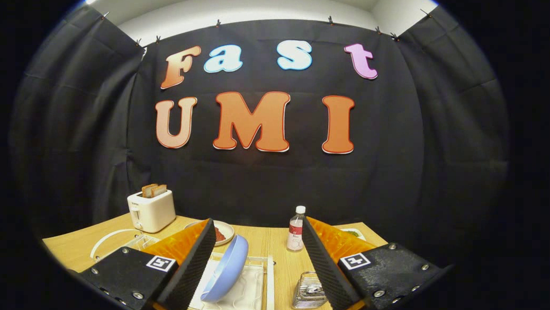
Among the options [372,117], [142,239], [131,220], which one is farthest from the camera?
[372,117]

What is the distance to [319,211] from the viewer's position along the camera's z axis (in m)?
0.719

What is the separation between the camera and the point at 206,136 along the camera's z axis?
0.722m

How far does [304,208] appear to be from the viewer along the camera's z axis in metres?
0.474

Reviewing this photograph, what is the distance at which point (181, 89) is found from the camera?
28.54 inches

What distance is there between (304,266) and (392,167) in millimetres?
644

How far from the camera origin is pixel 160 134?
0.736 m

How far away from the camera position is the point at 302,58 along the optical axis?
697 millimetres

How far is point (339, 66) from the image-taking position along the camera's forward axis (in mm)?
693

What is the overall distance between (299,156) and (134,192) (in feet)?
3.151

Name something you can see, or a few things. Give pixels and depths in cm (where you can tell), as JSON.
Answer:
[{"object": "capped bottle", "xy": [295, 228], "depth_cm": 45.5}, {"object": "white tray", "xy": [138, 243]}, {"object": "small dish", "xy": [226, 232], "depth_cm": 56.6}, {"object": "desk", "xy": [72, 248]}, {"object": "white dish rack", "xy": [260, 291]}]

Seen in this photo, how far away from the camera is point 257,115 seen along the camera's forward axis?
70.8 centimetres

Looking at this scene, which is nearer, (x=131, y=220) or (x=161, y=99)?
(x=131, y=220)

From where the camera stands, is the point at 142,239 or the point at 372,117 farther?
the point at 372,117

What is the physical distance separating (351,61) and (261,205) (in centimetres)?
90.6

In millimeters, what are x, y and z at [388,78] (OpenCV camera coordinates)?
(621, -453, 686)

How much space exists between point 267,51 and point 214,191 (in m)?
0.805

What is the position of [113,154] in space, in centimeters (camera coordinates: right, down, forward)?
(-92.1, 0.8, 67.3)
